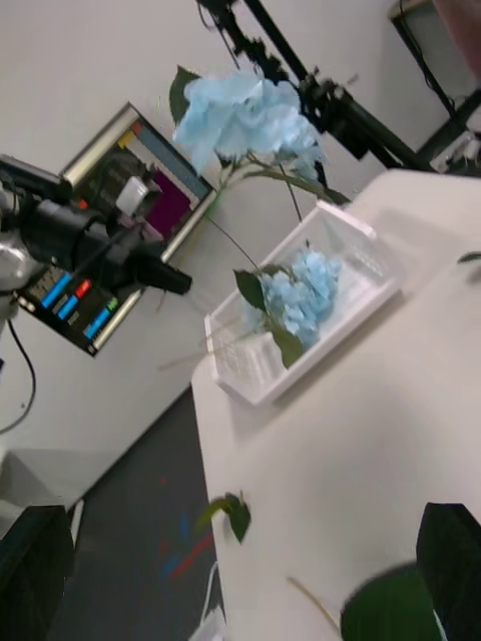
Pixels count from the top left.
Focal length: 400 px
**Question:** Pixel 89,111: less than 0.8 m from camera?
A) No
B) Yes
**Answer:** A

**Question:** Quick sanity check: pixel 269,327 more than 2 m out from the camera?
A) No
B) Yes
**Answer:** A

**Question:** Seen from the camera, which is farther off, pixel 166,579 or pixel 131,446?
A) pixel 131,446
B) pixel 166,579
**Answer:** A

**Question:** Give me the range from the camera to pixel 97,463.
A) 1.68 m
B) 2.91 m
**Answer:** B

